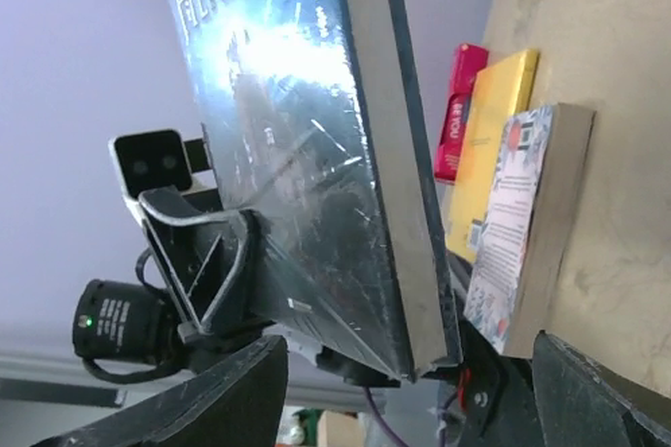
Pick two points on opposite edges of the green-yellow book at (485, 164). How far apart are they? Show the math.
Real span ≈ 21.5 cm
Edges: (465, 259), (510, 56)
Span in the image = √((510 - 465)² + (259 - 56)²) = 208 px
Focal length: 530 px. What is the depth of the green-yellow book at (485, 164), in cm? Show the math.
Depth = focal length × real span / span in the image = 530 × 21.5 / 208 = 54.8 cm
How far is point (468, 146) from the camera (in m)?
0.628
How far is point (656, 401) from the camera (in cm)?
9.4
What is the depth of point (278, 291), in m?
0.235
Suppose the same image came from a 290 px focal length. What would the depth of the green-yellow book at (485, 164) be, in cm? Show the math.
Depth = focal length × real span / span in the image = 290 × 21.5 / 208 = 30.0 cm
